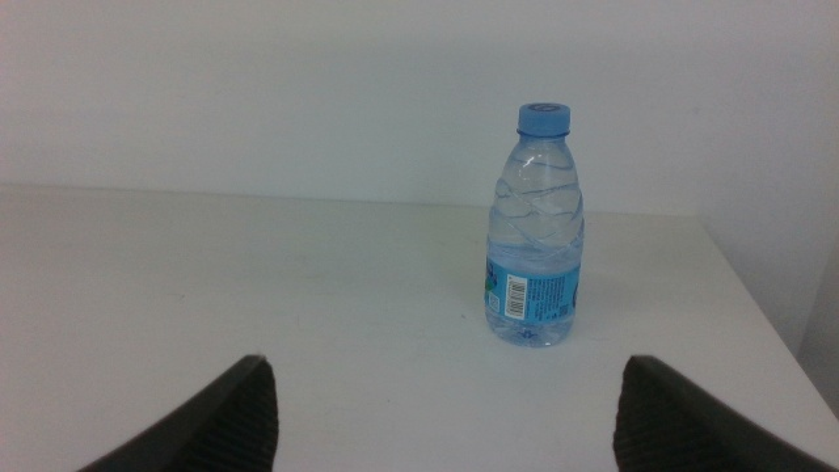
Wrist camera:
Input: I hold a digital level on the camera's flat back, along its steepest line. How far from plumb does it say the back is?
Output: 25 deg
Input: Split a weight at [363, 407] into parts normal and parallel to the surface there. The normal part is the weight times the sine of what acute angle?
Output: 90 deg
